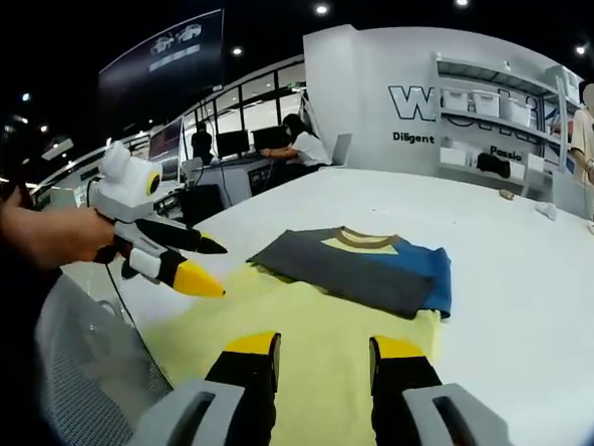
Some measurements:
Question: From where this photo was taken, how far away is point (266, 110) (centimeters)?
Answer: Depth: 379.4 centimeters.

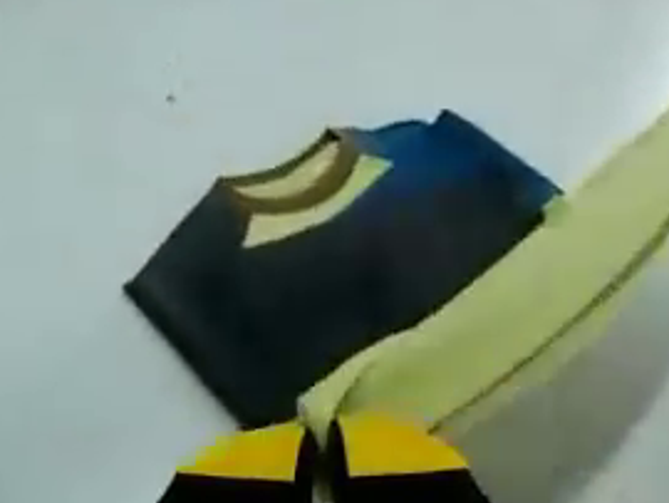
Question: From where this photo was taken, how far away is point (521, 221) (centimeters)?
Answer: Depth: 42.8 centimeters.

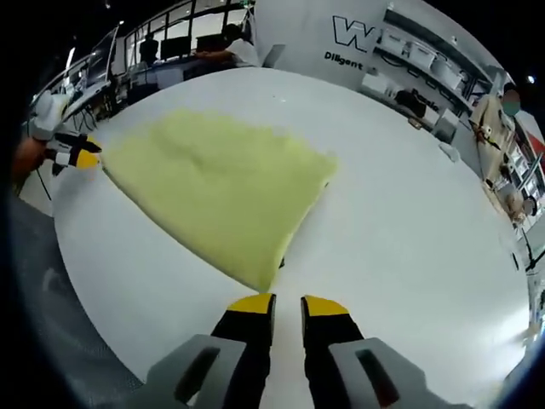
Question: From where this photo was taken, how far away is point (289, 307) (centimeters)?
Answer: Depth: 13.6 centimeters.

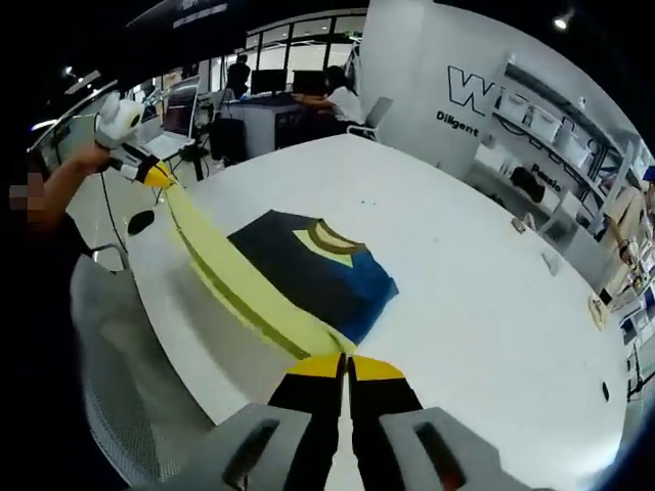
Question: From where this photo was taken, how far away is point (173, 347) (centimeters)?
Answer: Depth: 25.7 centimeters.

